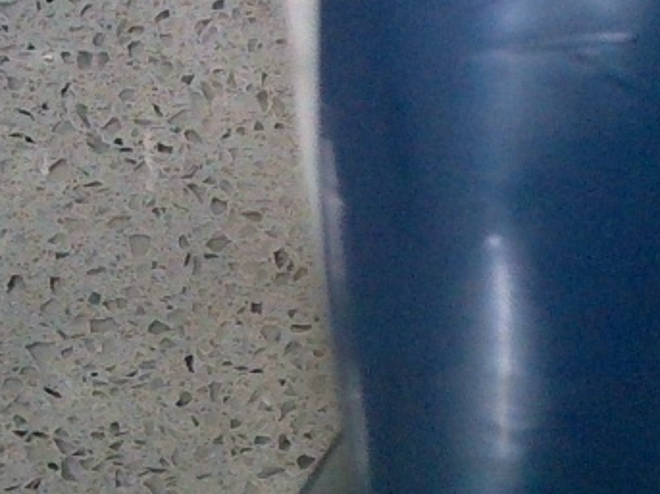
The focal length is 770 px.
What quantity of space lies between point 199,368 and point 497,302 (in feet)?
0.18

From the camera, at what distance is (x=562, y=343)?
0.278 ft

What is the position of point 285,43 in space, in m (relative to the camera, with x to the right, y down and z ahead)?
(-0.007, -0.033, 0.122)

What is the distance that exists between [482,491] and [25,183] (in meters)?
0.08

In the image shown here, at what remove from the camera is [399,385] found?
0.274 ft

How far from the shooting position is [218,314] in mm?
124

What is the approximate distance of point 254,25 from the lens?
12.0 cm

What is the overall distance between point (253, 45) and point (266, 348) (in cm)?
4.9

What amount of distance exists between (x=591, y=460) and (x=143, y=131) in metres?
0.08

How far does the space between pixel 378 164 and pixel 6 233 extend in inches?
2.16

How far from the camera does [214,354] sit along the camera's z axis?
0.410 ft

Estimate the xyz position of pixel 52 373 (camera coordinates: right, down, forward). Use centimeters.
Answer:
(-4.1, 1.9, 11.8)

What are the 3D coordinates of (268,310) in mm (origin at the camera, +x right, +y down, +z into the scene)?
(-10, 10, 127)

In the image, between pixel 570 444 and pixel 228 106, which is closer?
pixel 570 444

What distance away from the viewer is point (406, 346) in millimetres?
86

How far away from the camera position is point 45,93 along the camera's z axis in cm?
11.3

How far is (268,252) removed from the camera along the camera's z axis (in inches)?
4.94

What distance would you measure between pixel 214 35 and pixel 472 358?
0.07 metres

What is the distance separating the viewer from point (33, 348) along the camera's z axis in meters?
0.12
